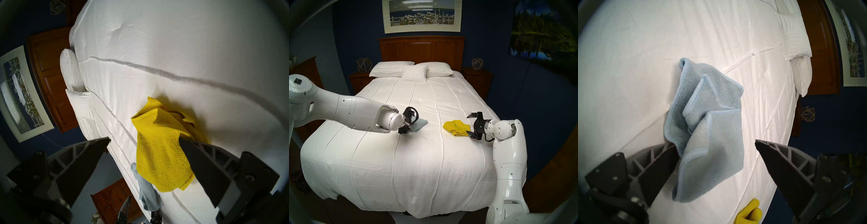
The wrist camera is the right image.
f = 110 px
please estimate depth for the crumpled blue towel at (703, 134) 9.8 centimetres
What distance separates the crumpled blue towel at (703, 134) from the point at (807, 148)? 176.2 centimetres
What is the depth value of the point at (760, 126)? 32.3 centimetres
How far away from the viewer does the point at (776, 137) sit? 47.4 centimetres
